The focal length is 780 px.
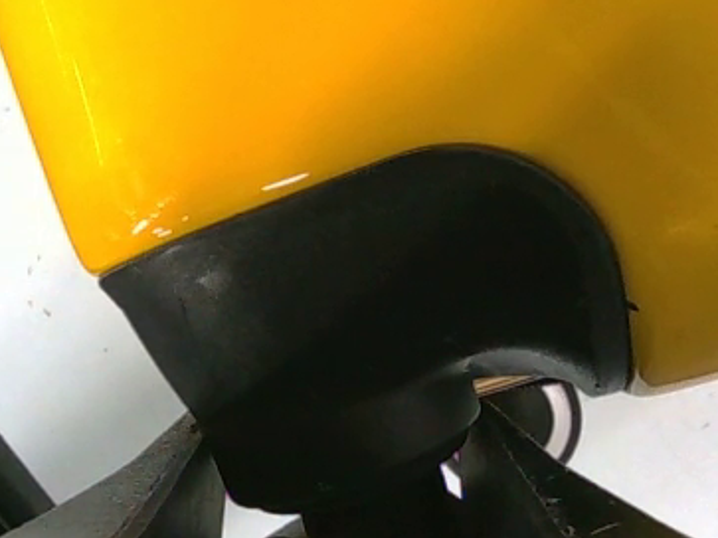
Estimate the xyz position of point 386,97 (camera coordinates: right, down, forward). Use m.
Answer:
(0.004, -0.025, 0.116)

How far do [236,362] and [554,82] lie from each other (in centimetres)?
6.4

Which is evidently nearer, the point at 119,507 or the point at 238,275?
the point at 119,507

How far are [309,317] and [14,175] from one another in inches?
11.24

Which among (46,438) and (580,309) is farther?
(46,438)

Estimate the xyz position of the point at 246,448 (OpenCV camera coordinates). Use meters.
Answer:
(-0.019, 0.029, 0.128)

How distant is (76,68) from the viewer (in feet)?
0.376

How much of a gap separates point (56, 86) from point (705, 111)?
9.4 cm

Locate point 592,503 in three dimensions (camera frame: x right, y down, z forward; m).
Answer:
(0.028, 0.028, 0.093)

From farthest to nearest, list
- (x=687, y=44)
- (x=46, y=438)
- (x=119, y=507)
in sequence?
(x=46, y=438) → (x=687, y=44) → (x=119, y=507)

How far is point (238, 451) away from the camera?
129 mm

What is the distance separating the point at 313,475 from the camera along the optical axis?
0.127m

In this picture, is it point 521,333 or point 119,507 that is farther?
point 521,333

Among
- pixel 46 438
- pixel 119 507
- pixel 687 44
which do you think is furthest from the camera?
pixel 46 438

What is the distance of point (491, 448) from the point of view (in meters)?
0.119

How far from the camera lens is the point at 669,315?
120 millimetres

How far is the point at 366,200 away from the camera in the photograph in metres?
0.118

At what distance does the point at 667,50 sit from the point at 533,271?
3.6 centimetres

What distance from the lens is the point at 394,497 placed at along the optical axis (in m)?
0.133

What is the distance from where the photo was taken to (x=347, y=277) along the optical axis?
12.0 centimetres

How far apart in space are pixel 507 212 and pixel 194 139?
0.047 m

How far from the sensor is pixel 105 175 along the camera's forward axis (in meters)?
0.117

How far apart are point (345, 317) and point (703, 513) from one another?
26.9 centimetres
